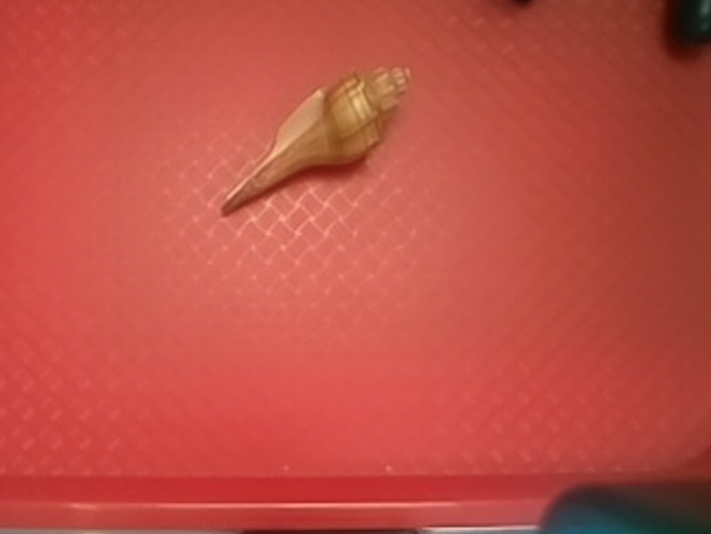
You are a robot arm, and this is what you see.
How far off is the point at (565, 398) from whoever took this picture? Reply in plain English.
Maybe 29.9 centimeters.
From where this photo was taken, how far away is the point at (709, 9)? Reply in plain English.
The point at (709, 9) sits about 30.9 centimeters away.
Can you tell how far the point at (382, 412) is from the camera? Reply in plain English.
The point at (382, 412) sits about 28.9 centimeters away.
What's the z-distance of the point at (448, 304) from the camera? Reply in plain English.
Roughly 29.9 centimeters from the viewpoint.
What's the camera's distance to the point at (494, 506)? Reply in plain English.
About 27.7 centimeters from the camera.
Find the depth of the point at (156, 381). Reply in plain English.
Somewhere near 27.9 centimeters.
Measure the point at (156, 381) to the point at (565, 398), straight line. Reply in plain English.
About 16.5 centimeters.
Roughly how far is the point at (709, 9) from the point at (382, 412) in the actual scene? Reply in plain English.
I'd say 21.0 centimeters.
